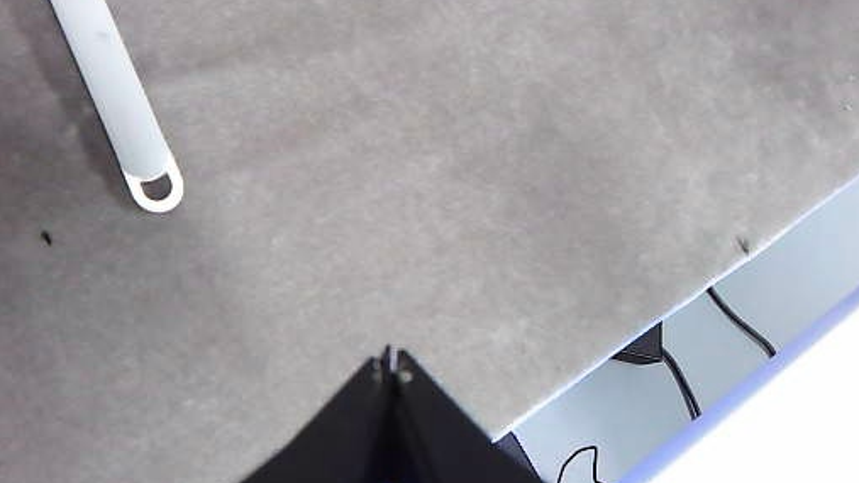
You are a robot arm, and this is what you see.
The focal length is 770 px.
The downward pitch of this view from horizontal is 63°.
